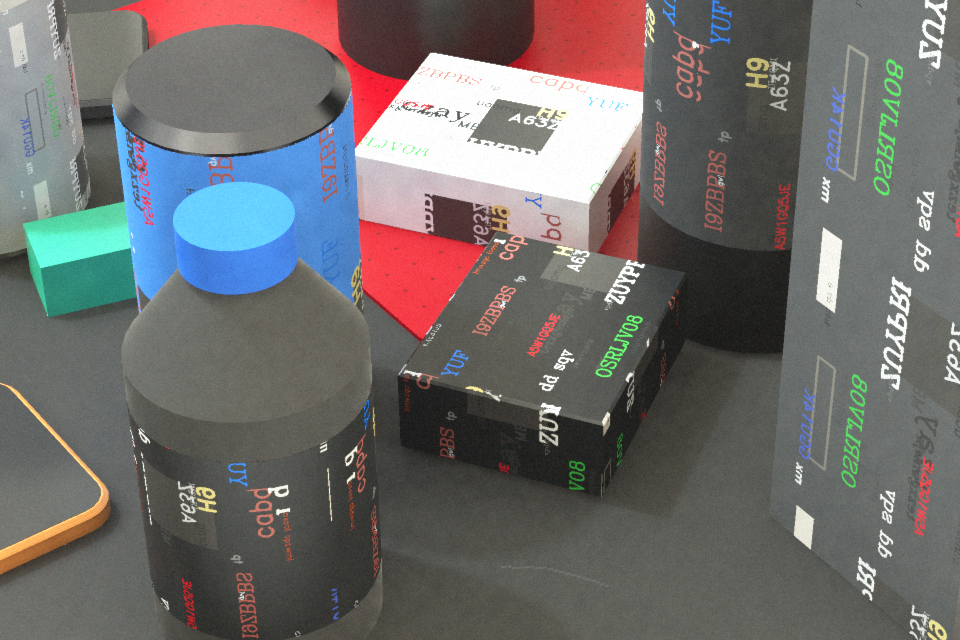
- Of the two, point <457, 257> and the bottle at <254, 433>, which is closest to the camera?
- The bottle at <254, 433>.
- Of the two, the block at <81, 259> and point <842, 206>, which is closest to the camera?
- Point <842, 206>.
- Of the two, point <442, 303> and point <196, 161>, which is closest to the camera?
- Point <196, 161>.
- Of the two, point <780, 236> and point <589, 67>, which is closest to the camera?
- Point <780, 236>.
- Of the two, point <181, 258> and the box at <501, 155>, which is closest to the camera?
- Point <181, 258>.
